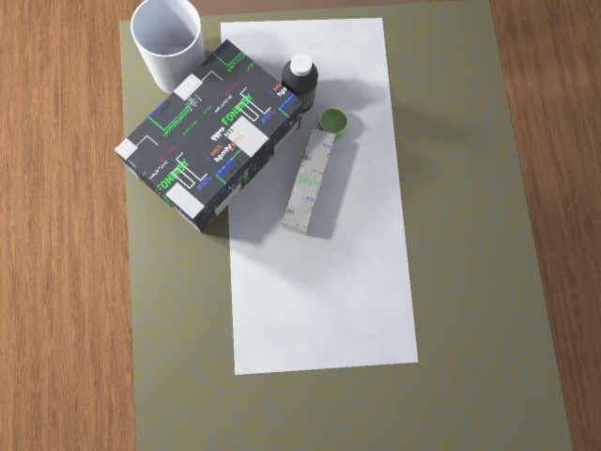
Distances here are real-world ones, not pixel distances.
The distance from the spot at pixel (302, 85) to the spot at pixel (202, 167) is 19 centimeters.
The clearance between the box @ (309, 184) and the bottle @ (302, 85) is 4 centimeters.
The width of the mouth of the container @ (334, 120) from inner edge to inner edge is 4 centimeters.
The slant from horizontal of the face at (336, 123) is 1 deg.
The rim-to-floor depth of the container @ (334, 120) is 2 centimeters.
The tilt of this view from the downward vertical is 13 deg.
